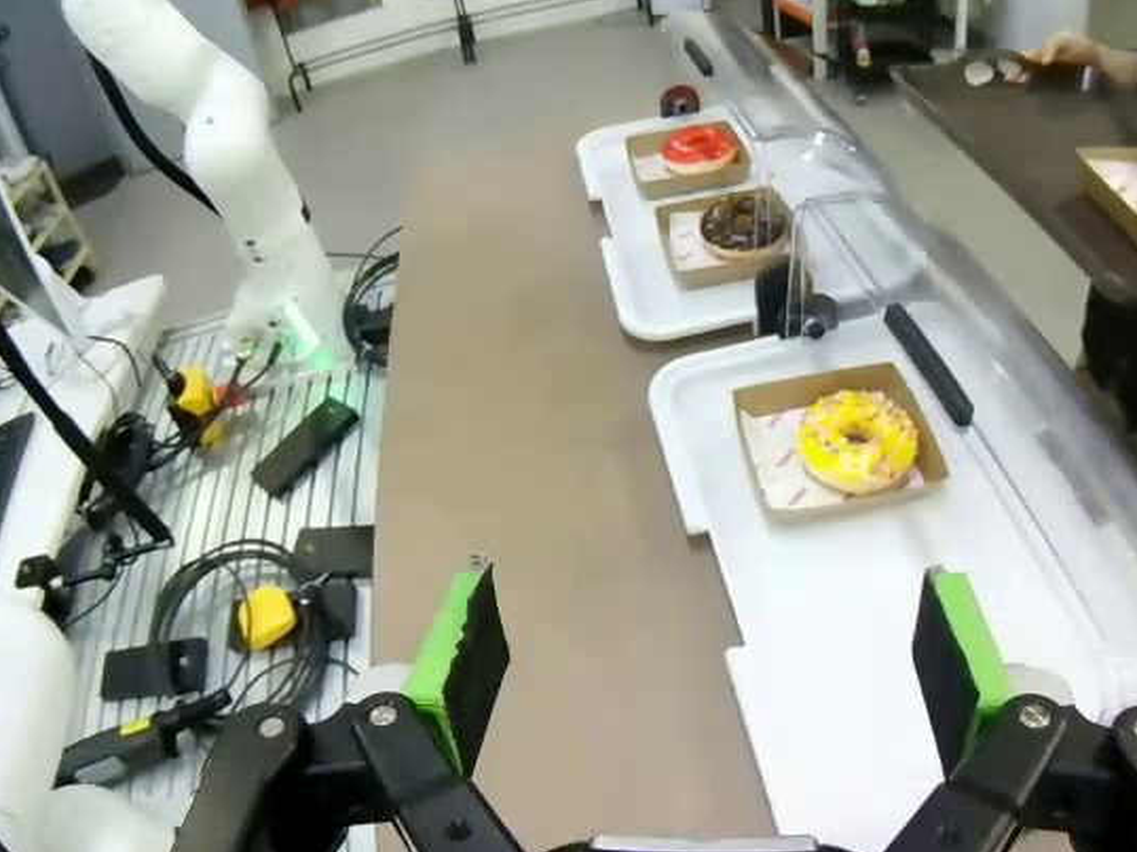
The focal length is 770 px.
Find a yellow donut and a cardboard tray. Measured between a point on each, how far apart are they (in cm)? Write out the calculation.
Yellow donut: at (854, 438), depth ≈ 60.2 cm
Cardboard tray: at (793, 394), depth ≈ 63.8 cm
Offset in the image plane ≈ 5.6 cm
Depth offset = 63.8 - 60.2 = 3.6 cm
Straight-line distance = sqrt(offset in the image plane^2 + depth offset^2) = sqrt(5.6^2 + 3.6^2) = 6.7 cm
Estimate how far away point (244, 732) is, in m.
0.096
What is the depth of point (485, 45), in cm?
380.7
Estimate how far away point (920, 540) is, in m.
0.538
